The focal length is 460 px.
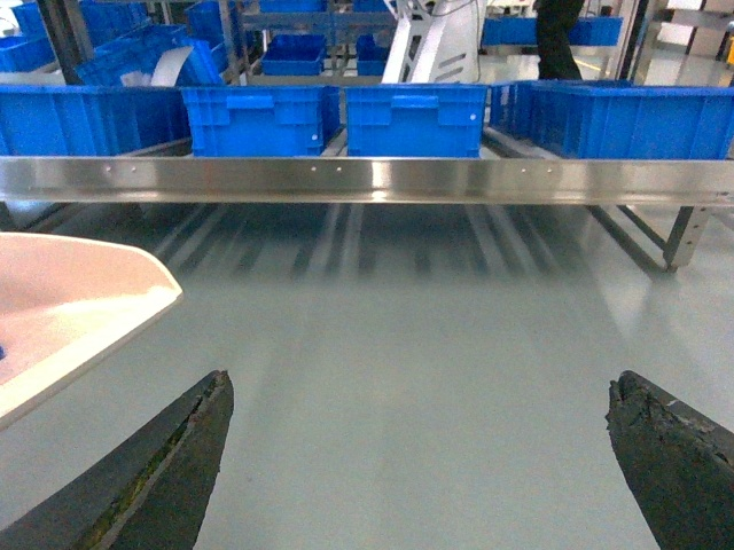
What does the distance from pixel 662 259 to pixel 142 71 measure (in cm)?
171.0

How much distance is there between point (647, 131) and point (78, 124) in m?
1.247

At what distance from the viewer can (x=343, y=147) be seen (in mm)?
1178

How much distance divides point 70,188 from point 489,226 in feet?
3.990

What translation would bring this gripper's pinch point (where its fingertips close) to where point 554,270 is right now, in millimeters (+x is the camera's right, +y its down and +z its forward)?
(516, -65, 1226)

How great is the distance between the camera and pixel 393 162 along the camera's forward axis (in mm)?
1012

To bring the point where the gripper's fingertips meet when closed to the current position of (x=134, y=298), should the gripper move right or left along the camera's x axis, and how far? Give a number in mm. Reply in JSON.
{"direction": "left", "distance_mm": 155}

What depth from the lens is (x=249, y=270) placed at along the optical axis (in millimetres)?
1334

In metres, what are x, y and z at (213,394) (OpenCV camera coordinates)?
(-0.030, 0.021, 0.088)

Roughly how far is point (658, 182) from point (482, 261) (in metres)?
0.498

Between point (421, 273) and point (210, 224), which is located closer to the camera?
point (421, 273)

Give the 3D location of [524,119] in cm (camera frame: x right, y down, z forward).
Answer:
(48.5, -53.0, 146.2)

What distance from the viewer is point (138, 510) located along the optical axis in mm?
67

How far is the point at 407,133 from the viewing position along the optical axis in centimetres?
105.9

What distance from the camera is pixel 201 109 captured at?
1.060 m

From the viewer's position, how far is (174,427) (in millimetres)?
79

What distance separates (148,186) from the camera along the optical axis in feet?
3.434

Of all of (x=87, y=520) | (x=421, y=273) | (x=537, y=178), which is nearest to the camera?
(x=87, y=520)

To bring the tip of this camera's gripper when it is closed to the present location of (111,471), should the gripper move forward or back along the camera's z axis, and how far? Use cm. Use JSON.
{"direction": "back", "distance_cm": 3.1}

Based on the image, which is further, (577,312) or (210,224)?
(210,224)

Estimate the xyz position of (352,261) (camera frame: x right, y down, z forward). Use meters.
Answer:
(-0.059, -0.071, 1.379)

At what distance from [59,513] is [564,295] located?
128.2cm

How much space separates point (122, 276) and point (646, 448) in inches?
11.33

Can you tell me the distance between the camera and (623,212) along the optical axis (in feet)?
5.491

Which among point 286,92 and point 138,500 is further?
point 286,92

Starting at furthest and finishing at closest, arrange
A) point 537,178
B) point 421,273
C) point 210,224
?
point 210,224
point 421,273
point 537,178

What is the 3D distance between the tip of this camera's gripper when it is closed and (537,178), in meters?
1.025
